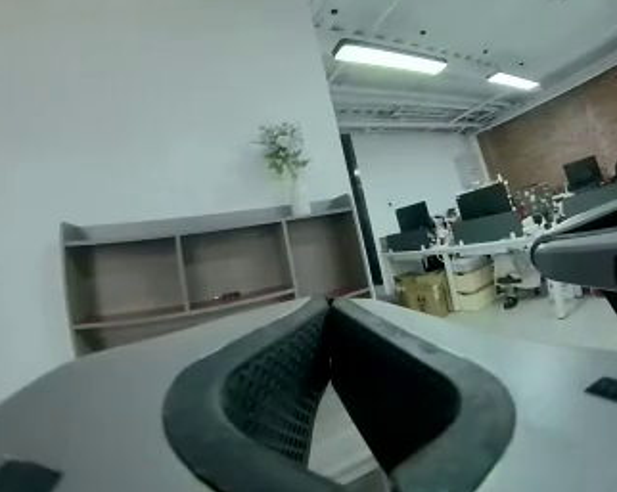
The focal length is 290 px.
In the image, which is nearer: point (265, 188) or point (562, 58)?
point (265, 188)

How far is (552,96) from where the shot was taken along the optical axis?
12.872 ft

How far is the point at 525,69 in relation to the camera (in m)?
3.54

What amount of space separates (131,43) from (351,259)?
131.0cm

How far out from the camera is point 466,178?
5114mm

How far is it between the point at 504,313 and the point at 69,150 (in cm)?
379.1

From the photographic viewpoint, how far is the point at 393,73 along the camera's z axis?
327.9 centimetres

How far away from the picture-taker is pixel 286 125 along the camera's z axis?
971 millimetres

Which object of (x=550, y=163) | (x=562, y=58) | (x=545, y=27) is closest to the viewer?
(x=545, y=27)

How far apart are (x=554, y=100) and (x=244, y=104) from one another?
609.5 cm

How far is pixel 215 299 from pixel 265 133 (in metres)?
0.60

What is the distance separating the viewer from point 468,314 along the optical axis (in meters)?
3.25

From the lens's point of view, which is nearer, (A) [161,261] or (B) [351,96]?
(A) [161,261]

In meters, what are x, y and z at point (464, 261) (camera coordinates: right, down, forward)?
(1.922, 0.268, 3.398)

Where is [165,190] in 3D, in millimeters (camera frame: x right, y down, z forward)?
(-517, -179, 981)

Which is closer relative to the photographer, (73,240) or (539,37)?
(73,240)

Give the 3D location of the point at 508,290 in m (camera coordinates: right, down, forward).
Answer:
(2.434, 0.673, 3.232)

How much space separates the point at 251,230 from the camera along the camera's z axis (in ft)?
3.54

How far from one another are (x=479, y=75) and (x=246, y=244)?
441.9 centimetres

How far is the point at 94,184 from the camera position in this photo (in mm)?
887

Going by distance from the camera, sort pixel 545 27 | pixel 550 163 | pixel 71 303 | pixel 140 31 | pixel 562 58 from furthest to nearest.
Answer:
pixel 550 163 > pixel 562 58 > pixel 545 27 > pixel 140 31 > pixel 71 303

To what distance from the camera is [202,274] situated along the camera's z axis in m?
1.01

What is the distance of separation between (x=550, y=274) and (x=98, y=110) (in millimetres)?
1309
